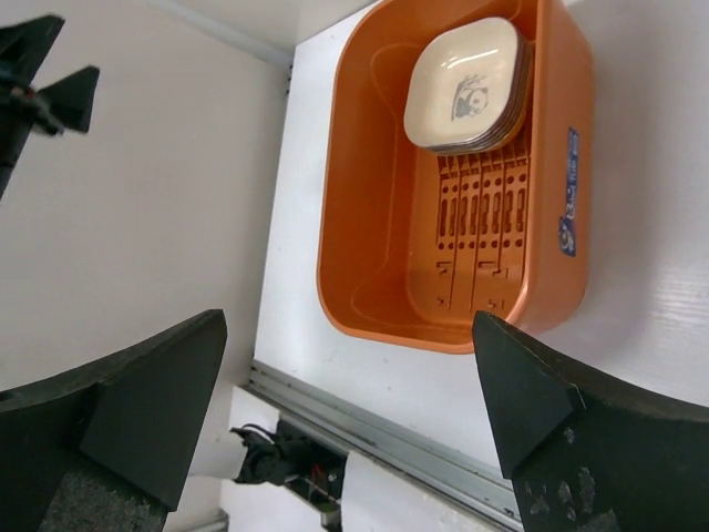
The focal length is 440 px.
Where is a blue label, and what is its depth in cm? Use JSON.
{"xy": [567, 222], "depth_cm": 39.0}
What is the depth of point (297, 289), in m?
0.846
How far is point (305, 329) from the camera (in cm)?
81.3
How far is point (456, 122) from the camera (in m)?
0.520
